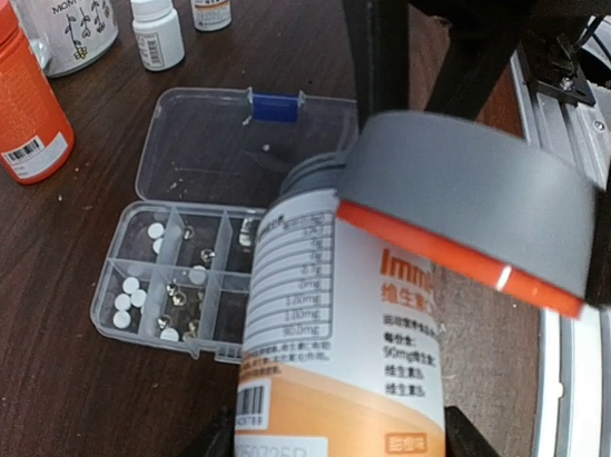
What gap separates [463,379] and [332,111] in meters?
0.17

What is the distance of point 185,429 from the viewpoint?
0.436 ft

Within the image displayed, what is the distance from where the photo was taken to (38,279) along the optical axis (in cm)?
16.5

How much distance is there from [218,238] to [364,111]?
0.10m

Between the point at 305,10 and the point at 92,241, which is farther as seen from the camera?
the point at 305,10

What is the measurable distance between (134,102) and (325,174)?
200 mm

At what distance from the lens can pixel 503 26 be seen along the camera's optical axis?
91 mm

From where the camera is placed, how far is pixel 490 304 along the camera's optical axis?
16.3 centimetres

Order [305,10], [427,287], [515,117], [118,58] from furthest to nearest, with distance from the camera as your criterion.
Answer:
[305,10]
[118,58]
[515,117]
[427,287]

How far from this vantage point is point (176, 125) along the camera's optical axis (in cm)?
21.4

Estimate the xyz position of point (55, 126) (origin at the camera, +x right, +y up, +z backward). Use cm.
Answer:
(-15.3, 6.2, -18.8)

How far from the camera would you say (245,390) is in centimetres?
7.7

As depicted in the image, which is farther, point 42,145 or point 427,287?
point 42,145

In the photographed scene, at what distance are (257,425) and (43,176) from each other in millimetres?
214

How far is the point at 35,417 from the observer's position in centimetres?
12.9

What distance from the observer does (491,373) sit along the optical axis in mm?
145

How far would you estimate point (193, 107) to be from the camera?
223mm

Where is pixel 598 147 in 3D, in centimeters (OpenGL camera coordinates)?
(22.4, 6.5, -22.3)

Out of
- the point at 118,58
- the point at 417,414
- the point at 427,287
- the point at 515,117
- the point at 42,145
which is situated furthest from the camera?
the point at 118,58

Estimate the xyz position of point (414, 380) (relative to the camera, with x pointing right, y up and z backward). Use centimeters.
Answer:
(2.2, -3.1, -6.9)

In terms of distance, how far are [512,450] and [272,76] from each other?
0.869 feet

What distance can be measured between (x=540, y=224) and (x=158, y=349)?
15.5cm

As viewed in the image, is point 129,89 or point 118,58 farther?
point 118,58
